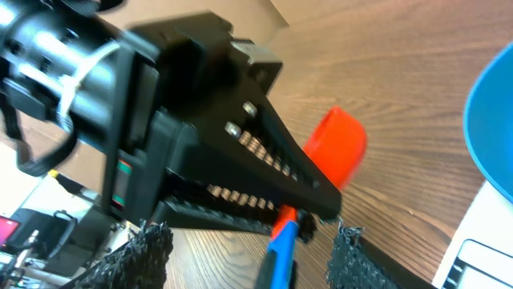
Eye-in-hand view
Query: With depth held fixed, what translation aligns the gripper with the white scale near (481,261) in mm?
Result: 159 millimeters to the right, 80 millimeters down
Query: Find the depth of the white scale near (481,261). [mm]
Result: 182 millimeters
